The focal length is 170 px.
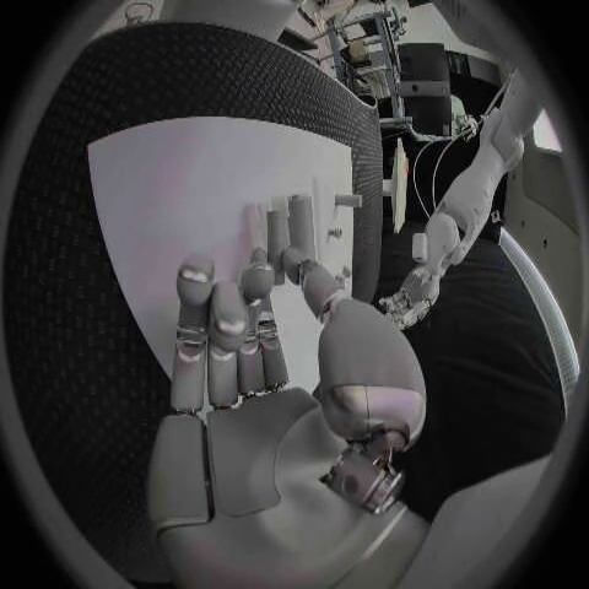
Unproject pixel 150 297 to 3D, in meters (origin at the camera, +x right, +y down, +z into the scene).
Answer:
(-0.098, 0.002, 0.090)

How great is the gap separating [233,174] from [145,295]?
10.3cm

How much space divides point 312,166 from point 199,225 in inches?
6.33

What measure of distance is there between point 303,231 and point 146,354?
169 mm

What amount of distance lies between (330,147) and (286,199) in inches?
5.30

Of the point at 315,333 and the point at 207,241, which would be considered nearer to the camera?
the point at 207,241

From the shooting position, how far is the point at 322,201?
222mm

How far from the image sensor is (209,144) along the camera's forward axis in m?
0.099

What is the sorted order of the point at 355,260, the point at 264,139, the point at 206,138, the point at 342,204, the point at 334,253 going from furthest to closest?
the point at 355,260, the point at 334,253, the point at 342,204, the point at 264,139, the point at 206,138

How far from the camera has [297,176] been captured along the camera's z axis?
0.178 metres

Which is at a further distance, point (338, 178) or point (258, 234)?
point (338, 178)

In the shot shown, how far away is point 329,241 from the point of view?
262mm

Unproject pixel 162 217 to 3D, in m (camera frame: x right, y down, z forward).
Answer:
(-0.087, -0.042, 0.088)

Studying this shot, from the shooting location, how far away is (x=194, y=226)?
0.107 meters

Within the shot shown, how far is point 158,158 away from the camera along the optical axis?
0.075 metres

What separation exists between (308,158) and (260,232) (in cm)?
11.3

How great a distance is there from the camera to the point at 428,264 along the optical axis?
0.314 m

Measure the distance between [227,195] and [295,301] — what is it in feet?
0.449

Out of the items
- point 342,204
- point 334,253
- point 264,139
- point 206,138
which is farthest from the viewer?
point 334,253

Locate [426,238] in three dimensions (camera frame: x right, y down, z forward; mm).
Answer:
(318, -103, 299)

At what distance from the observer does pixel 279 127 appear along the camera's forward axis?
14.3cm

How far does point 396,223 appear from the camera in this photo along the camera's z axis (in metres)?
1.121
